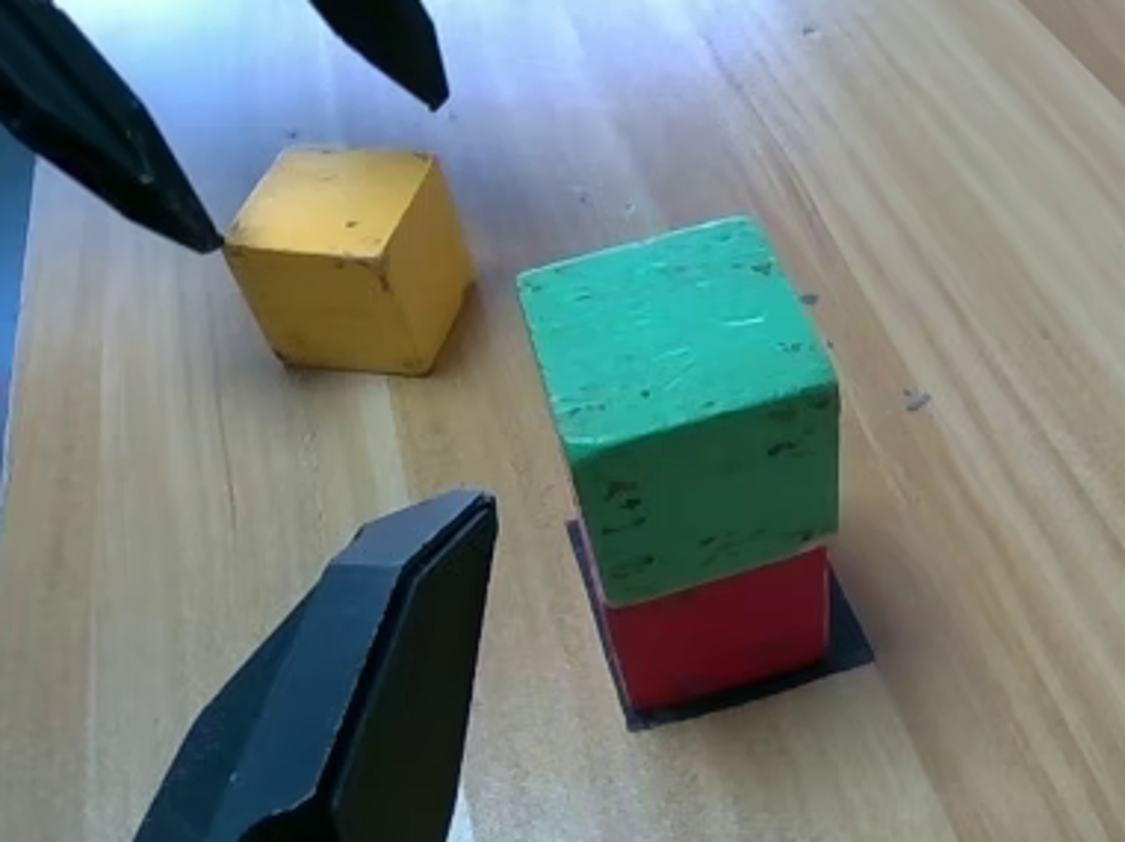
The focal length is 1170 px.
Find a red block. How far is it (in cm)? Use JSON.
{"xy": [701, 642], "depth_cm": 20.8}
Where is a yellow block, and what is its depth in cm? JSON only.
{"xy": [346, 252], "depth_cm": 25.6}
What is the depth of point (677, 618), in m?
0.20
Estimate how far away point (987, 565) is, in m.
0.24
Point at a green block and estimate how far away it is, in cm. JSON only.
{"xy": [680, 356], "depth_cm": 17.3}
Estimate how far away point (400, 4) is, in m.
0.28
